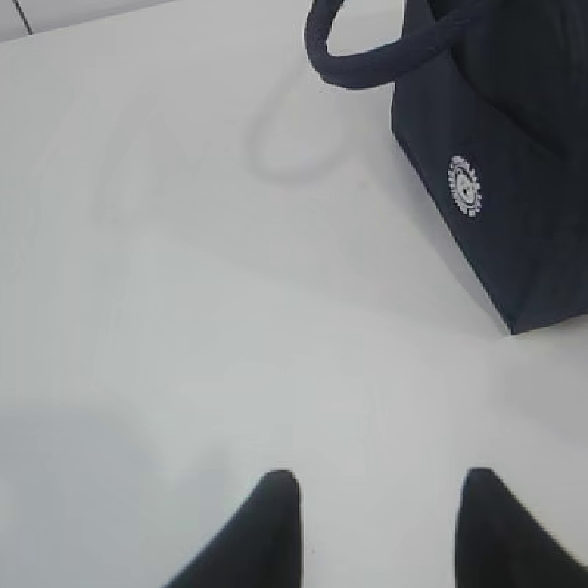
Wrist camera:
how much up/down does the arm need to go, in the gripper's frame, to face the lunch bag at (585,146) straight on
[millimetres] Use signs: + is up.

33

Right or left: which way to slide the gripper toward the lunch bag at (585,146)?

right

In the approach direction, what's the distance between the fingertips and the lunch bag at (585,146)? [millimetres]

226

